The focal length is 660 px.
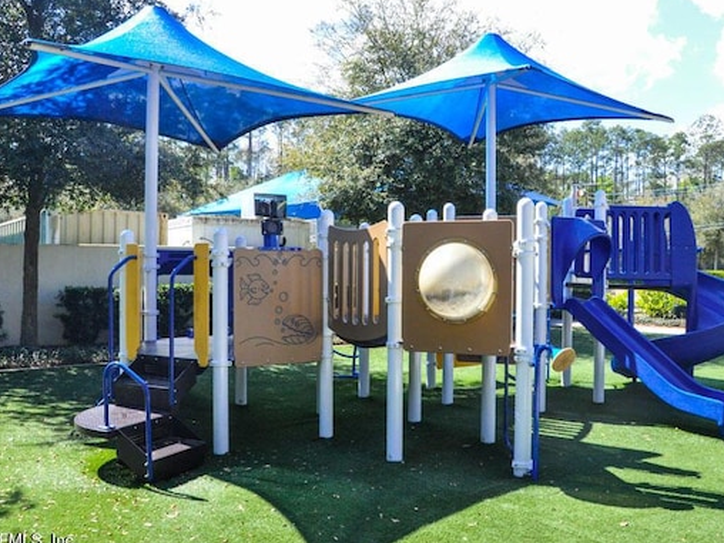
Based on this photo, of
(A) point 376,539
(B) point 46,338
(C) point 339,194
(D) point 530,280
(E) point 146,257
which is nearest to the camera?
(A) point 376,539

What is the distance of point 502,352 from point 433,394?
3323 mm

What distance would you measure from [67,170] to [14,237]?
9468 millimetres

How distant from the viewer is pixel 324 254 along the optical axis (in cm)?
624

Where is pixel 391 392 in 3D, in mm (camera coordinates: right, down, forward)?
(245, 1012, 5535)

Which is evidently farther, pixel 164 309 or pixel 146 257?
pixel 164 309

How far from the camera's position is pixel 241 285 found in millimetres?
5775

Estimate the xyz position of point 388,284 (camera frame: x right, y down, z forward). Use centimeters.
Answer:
(22, 11, 560)

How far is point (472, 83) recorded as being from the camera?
23.7ft

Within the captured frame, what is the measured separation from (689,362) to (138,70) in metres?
6.73

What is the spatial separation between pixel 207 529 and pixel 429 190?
34.1ft

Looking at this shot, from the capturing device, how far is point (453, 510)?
4.35m

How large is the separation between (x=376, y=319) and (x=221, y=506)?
220 centimetres

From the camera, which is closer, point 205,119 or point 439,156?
point 205,119

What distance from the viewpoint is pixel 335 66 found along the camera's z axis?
657 inches

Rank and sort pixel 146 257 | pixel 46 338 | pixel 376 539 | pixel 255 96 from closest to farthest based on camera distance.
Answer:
pixel 376 539, pixel 146 257, pixel 255 96, pixel 46 338

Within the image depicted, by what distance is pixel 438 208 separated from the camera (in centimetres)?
1387

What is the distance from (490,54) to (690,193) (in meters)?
53.7

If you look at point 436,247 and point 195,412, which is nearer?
point 436,247

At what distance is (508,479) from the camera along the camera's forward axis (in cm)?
505

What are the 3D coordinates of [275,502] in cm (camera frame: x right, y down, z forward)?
(-58, 155, 446)

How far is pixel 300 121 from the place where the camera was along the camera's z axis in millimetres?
19691

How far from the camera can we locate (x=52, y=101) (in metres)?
7.73
